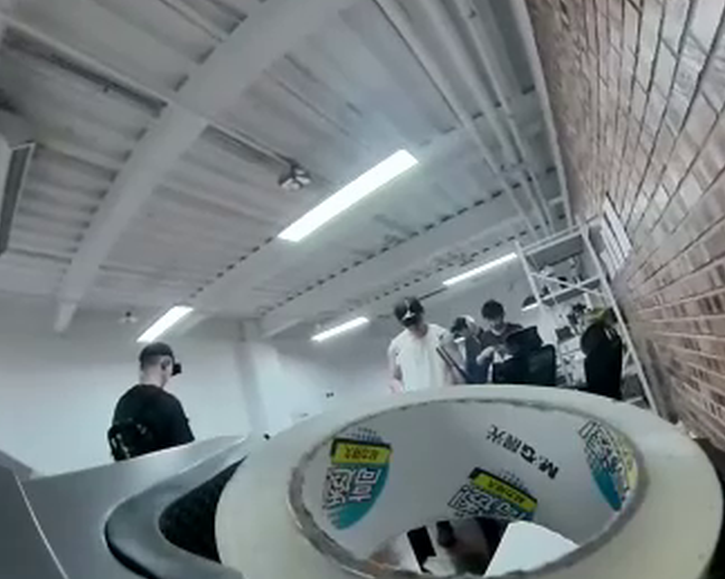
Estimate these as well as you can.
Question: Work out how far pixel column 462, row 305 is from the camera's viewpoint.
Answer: Roughly 4.23 meters

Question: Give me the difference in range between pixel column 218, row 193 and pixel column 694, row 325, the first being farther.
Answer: Roughly 2.26 meters

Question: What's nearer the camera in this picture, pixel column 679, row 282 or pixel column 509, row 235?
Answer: Pixel column 679, row 282

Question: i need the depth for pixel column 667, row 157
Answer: Roughly 0.39 meters

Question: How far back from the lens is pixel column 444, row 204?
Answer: Roughly 3.49 meters

